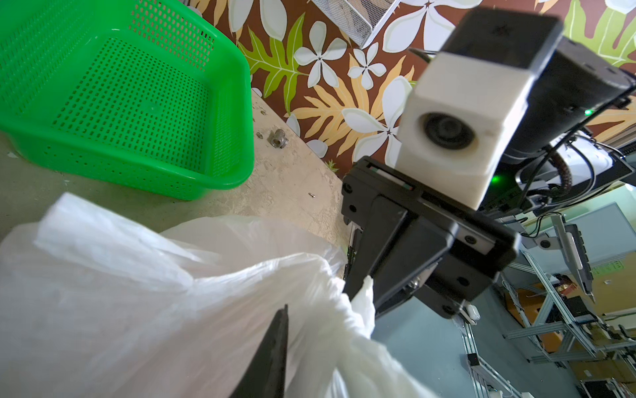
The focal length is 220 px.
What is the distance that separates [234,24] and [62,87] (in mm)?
471

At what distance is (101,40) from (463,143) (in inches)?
21.79

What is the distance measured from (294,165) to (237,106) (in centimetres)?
21.0

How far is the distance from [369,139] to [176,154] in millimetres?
515

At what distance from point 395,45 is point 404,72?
0.07 metres

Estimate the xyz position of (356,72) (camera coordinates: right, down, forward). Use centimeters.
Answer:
(11.0, -30.9, 60.0)

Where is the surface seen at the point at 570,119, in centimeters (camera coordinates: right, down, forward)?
(14.5, -4.0, 12.6)

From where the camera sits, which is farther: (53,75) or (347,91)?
(347,91)

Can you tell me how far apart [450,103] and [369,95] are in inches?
23.85

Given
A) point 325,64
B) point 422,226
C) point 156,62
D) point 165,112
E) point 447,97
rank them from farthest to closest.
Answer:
point 325,64 > point 156,62 > point 165,112 > point 422,226 > point 447,97

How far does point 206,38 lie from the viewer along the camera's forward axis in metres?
0.46

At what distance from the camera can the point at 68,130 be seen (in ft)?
0.91

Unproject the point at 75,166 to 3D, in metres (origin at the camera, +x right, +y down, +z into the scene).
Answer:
(-0.265, -0.029, 0.246)

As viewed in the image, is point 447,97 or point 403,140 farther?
point 403,140

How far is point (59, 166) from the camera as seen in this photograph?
24.4 centimetres

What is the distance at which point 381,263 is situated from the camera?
4.64 inches

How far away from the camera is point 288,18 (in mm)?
581

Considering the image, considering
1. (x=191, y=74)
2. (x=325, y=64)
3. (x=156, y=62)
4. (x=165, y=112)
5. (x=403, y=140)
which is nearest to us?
(x=403, y=140)

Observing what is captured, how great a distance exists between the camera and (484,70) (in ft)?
0.22

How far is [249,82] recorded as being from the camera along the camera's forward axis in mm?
434

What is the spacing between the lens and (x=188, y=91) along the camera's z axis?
449 mm

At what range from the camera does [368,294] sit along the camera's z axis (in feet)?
0.34

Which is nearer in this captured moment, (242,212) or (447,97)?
(447,97)
